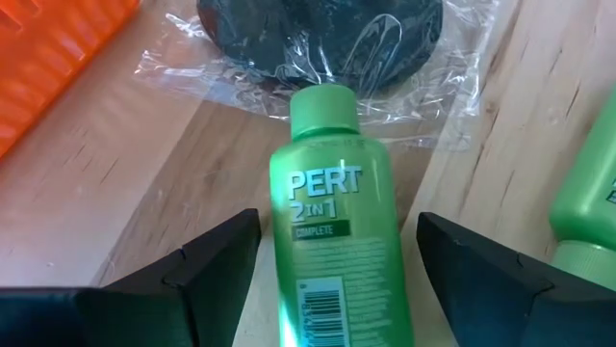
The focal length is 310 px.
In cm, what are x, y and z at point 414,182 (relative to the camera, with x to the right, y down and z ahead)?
(3.8, 0.2, 11.4)

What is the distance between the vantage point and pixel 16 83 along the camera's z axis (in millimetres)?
97

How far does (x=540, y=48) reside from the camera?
12.8 centimetres

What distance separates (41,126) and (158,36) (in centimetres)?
5.2

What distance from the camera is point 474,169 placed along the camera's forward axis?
4.59 inches

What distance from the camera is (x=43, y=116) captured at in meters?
0.110

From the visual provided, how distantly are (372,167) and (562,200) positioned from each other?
0.070 m

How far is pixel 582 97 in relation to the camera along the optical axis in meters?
0.125

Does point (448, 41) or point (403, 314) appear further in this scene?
point (448, 41)

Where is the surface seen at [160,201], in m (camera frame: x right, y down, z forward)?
(-0.052, 0.009, 0.108)

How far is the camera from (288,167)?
0.295 ft

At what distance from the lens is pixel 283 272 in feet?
0.285

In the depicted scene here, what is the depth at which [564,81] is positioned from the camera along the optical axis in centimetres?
12.6

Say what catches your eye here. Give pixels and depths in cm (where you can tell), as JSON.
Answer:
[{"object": "clear bag", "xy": [318, 28]}, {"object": "green Pert bottle", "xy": [331, 240], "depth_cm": 8.5}]

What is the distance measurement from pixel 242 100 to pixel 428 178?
75 millimetres

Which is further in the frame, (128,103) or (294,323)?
(128,103)

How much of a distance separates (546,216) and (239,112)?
0.395 ft
